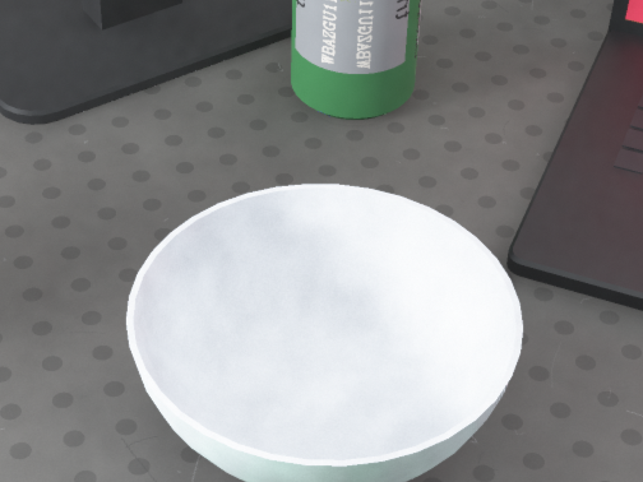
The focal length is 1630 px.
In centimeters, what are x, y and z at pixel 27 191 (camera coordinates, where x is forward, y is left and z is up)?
(87.7, 15.8, 2.6)

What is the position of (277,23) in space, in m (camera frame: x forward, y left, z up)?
(0.981, 0.026, 0.131)

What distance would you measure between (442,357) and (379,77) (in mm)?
201

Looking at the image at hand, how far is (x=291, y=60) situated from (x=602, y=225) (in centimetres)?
20.6

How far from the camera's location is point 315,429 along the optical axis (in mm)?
754

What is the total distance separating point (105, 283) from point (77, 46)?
0.632ft

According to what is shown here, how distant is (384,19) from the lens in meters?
0.880

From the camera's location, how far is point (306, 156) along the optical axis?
0.905 m

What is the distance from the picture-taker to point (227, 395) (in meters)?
0.764

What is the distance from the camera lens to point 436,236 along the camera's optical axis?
2.538 ft

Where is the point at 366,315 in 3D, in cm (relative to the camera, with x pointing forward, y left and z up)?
(79.5, -2.2, -3.6)

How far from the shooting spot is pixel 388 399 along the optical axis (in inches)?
30.26

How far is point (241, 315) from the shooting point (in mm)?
787

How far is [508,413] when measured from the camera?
30.31 inches

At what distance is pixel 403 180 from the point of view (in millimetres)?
892
